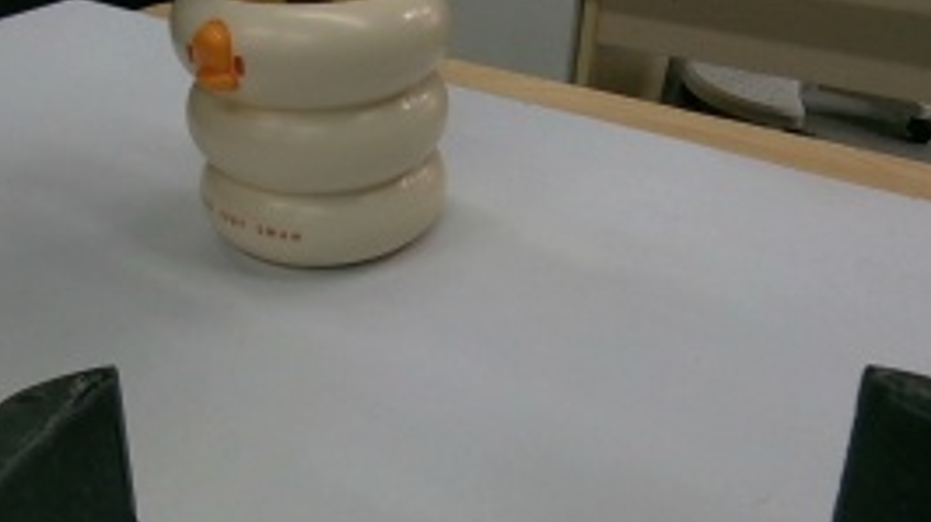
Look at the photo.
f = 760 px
Any idea how wide the holder near (313, 110) is? 9.6 cm
